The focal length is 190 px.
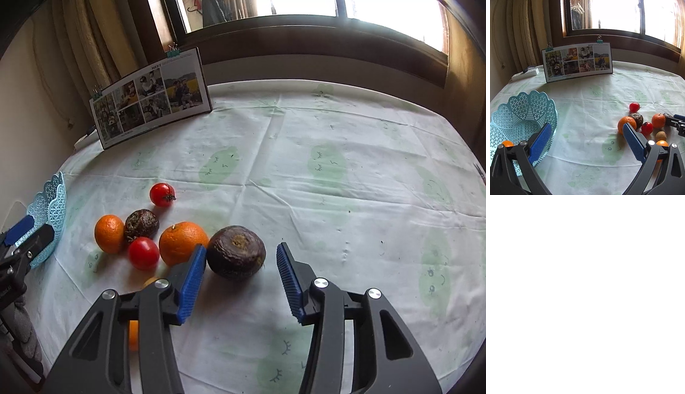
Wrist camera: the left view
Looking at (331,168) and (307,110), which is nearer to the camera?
(331,168)

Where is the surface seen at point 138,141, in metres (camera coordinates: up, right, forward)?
(0.120, -0.208, 0.327)

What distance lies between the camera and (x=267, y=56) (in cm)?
50.9

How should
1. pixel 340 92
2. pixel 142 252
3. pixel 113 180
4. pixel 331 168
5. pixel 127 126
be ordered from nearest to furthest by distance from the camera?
pixel 142 252 → pixel 331 168 → pixel 113 180 → pixel 340 92 → pixel 127 126

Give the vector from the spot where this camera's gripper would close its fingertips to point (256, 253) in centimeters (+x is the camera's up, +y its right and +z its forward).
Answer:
(0.2, 0.9, -1.2)

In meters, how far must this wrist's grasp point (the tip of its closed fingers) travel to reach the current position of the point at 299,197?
0.074

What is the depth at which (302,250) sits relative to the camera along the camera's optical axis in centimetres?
13.2

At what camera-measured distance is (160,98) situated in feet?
1.031

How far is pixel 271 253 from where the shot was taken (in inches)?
5.38

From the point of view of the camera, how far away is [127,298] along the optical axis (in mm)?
68

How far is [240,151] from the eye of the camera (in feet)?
0.743

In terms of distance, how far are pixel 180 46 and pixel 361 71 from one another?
2.293 ft

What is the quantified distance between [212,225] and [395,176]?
0.202 m

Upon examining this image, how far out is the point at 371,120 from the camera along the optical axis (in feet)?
0.758

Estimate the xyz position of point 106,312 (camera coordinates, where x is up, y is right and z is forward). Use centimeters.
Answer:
(-4.5, -5.4, 5.0)

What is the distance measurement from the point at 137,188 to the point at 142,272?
12.5 cm

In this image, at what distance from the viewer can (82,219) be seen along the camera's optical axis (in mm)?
210

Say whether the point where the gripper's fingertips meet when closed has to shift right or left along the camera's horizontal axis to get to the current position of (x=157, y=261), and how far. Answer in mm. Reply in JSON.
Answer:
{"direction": "left", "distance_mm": 72}

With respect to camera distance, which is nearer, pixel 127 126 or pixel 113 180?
pixel 113 180

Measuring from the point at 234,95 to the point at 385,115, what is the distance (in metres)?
0.310

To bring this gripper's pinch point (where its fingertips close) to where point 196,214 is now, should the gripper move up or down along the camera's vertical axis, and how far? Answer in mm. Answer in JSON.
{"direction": "up", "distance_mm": 23}

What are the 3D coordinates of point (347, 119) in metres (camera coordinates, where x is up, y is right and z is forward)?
(0.126, 0.165, 0.238)

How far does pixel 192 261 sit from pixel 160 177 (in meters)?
0.162

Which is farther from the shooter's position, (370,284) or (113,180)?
(113,180)

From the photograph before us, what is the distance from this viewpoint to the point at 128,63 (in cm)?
53.8

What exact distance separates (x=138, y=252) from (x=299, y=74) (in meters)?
0.678

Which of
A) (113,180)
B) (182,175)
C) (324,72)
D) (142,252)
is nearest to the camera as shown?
(142,252)
